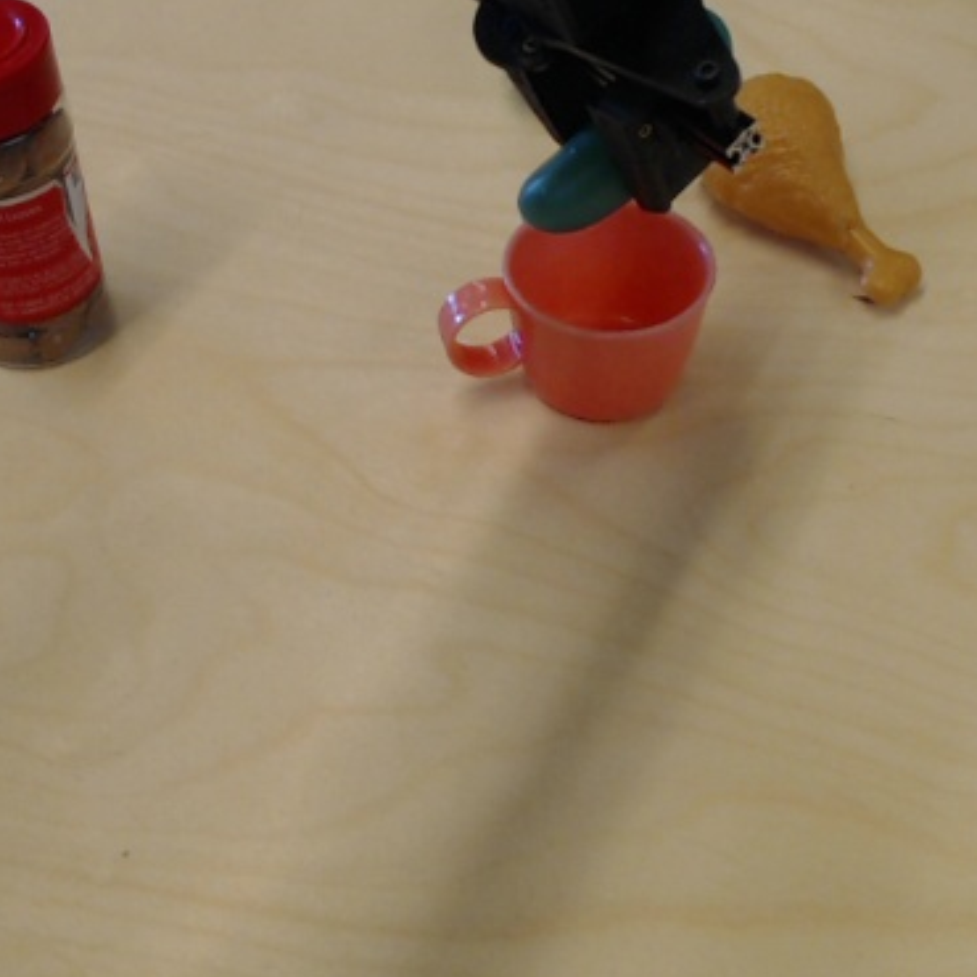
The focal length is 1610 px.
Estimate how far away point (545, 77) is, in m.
0.415
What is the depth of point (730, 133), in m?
0.365
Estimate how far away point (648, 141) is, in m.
0.379
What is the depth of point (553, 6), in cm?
35.9
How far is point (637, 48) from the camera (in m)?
0.362
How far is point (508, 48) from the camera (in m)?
0.401
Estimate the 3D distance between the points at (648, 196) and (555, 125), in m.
0.036
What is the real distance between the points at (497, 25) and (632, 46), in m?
0.049
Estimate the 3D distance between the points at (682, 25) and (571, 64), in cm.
6.1
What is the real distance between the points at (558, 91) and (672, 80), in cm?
7.0
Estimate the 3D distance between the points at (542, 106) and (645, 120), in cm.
5.4
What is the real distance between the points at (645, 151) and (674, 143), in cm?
0.9
